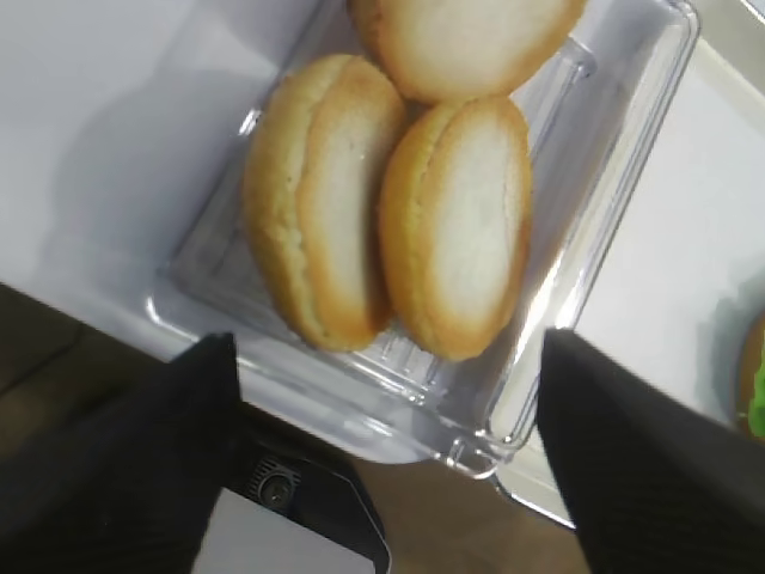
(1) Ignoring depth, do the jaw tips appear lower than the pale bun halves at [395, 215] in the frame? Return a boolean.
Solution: True
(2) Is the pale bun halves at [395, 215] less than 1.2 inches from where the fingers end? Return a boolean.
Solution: False
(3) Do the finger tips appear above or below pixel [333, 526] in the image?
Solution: Above
